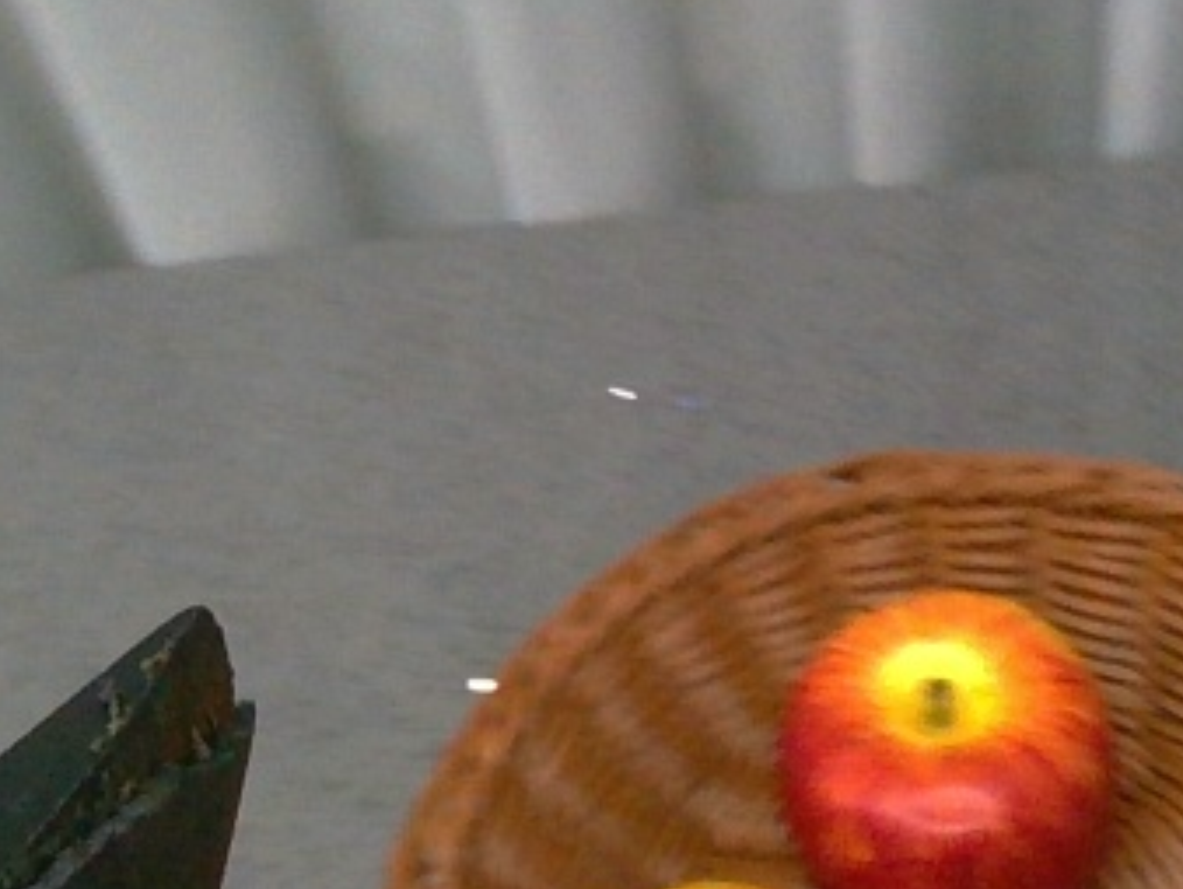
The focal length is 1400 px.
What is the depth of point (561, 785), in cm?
30.9
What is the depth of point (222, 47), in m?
0.543
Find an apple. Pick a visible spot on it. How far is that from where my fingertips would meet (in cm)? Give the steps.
Where the fingertips would meet: pixel (783, 630), depth ~ 10.2 cm
Apple: pixel (946, 736), depth ~ 26.8 cm
Ahead = object depth - fingertip depth = 26.8 - 10.2 = 16.6 cm
Right of the fingertips ~ 4.6 cm
Down from the fingertips ~ 5.5 cm
Total distance = sqrt(ahead**2 + right**2 + down**2) = sqrt(16.6**2 + 4.6**2 + 5.5**2) = 18.1 cm
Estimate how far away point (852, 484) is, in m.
0.339
